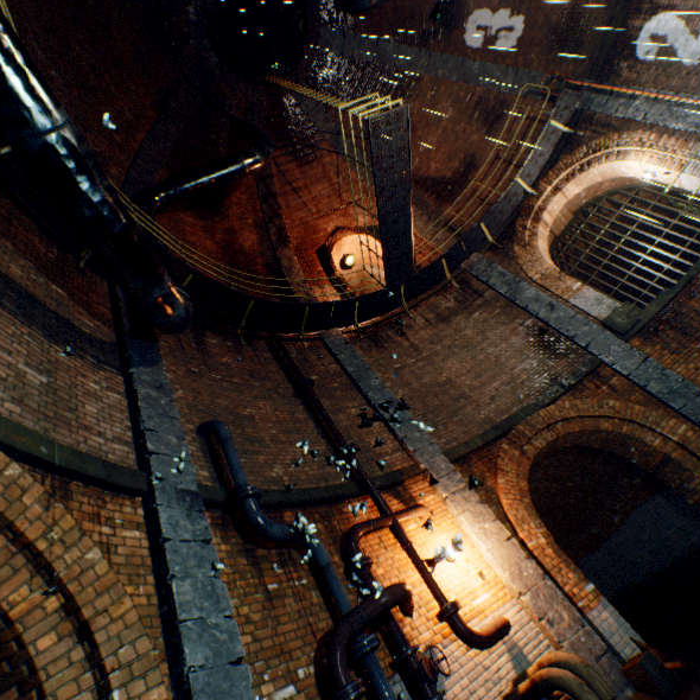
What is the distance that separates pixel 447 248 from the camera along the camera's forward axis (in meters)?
13.1

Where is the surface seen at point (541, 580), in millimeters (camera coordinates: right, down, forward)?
(3252, 3918, 6454)

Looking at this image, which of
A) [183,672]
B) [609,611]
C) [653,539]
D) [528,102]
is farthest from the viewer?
[528,102]

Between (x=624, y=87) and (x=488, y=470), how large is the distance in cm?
1042

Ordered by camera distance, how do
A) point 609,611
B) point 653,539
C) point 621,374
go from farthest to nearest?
point 653,539 > point 621,374 > point 609,611

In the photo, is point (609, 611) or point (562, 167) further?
point (562, 167)

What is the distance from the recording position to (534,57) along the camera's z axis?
37.8ft

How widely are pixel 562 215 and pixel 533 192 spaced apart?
226 centimetres

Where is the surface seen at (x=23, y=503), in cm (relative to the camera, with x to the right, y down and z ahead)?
(-241, 113, 281)

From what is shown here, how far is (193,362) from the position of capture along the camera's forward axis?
7.55 metres

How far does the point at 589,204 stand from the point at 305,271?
1025 centimetres

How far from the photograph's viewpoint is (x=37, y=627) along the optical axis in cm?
253

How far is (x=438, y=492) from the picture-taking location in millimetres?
7599

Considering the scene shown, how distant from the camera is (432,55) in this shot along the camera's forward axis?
12.9 meters

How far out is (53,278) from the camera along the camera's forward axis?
18.8ft

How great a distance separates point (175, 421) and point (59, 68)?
9.04 m

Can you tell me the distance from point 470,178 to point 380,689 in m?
14.0

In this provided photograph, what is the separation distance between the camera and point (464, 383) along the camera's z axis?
1013cm

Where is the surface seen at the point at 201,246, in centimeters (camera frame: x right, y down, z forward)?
(-449, -313, 1143)

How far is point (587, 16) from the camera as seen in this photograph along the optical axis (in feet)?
33.4

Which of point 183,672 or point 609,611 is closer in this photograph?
point 183,672

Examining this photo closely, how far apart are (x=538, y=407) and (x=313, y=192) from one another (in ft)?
35.4
